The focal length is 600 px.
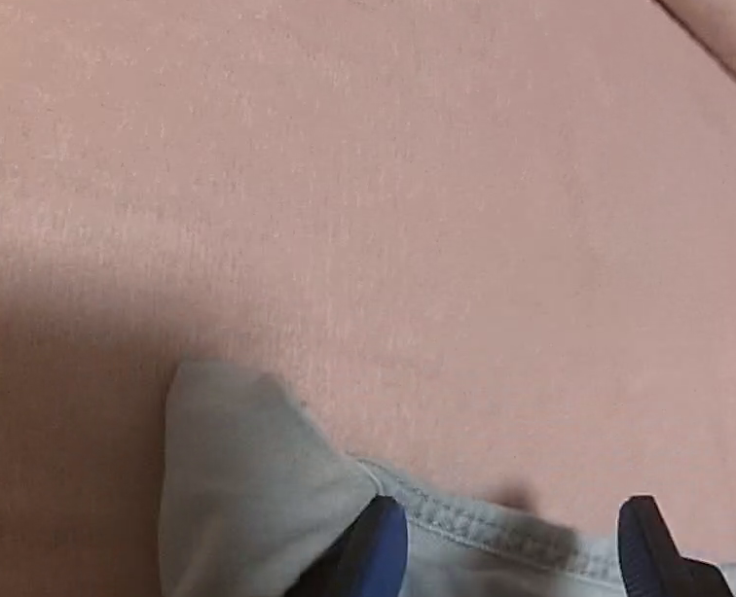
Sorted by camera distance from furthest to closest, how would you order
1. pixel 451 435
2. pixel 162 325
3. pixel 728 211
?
pixel 728 211 > pixel 451 435 > pixel 162 325

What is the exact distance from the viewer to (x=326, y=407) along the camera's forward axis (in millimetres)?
141

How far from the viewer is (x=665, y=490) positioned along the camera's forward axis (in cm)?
19.2

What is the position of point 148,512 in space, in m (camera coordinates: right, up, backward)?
(-0.047, -0.042, -0.113)

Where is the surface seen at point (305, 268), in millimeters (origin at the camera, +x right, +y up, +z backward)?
(-16, 8, -153)

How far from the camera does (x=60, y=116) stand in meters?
0.133

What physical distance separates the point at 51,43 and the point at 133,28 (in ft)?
0.082

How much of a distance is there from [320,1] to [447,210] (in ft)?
0.286

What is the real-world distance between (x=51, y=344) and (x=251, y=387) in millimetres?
46

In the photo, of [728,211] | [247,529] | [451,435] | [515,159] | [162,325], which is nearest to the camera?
[247,529]

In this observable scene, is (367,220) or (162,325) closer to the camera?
(162,325)

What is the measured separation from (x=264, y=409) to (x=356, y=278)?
0.171 feet

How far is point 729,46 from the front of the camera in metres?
0.367

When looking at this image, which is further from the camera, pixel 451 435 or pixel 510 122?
pixel 510 122

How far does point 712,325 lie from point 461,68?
0.165m

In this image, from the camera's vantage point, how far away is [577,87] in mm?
255

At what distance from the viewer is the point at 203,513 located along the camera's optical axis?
0.343ft

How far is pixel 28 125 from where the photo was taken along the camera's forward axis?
0.417 ft

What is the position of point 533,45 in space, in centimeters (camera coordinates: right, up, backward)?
(6.9, 11.7, -25.0)

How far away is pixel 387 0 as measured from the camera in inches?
8.19

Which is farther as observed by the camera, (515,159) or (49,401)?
(515,159)

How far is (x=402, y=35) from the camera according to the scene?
0.670 ft
